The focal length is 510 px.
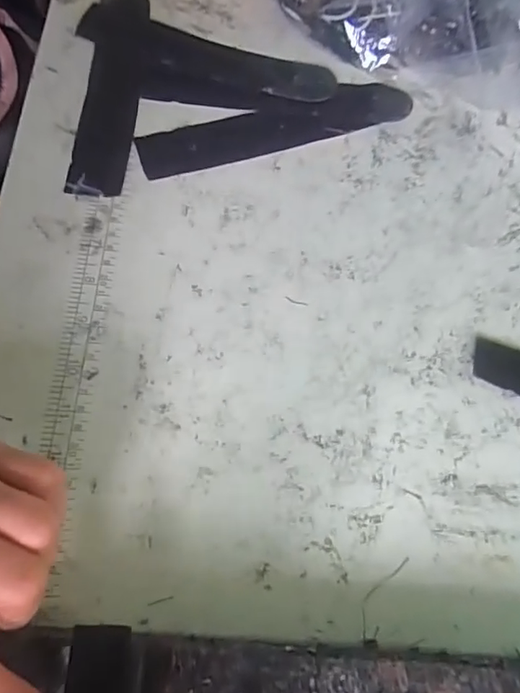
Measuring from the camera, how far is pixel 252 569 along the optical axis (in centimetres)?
25.5

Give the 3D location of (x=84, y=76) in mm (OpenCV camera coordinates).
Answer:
(-121, -187, 361)

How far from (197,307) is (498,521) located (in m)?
0.203

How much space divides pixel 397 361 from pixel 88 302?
0.184m

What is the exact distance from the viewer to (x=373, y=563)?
25.9cm

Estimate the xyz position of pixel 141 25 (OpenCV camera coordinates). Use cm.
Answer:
(-8.6, -23.4, 38.1)

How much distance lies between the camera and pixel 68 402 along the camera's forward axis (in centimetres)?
28.0

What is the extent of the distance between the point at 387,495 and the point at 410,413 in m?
0.048

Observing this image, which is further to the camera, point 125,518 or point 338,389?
point 338,389

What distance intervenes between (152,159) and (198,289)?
9.9 centimetres

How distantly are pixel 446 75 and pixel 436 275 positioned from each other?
16.1 centimetres

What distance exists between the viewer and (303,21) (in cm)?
37.7

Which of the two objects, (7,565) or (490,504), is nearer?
(7,565)

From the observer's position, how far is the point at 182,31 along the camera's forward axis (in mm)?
383

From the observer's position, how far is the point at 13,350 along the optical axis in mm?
288

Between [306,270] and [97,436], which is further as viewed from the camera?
[306,270]

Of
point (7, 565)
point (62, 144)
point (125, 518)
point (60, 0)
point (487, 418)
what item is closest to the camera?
point (7, 565)

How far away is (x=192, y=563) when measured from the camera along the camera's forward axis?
0.255 m

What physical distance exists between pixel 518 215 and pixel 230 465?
0.248m

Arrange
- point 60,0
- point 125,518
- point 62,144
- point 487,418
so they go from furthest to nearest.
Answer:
1. point 60,0
2. point 62,144
3. point 487,418
4. point 125,518

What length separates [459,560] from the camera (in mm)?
262

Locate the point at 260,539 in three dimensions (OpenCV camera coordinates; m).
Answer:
(0.000, 0.098, 0.260)

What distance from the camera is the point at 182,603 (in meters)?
0.248
